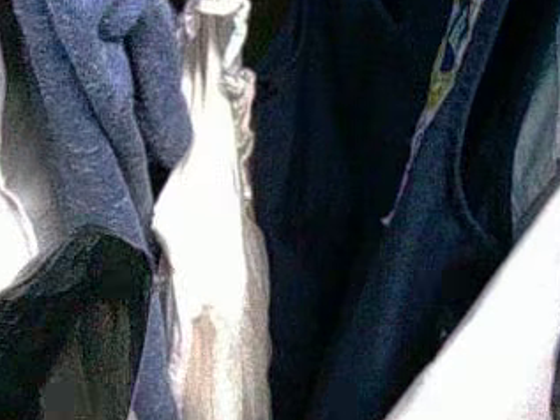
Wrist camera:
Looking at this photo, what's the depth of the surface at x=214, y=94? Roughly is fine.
Looks like 279 mm.
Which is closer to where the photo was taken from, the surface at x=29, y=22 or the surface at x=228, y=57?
The surface at x=29, y=22 is nearer the lens.
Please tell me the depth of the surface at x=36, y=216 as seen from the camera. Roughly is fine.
Approximately 227 mm.
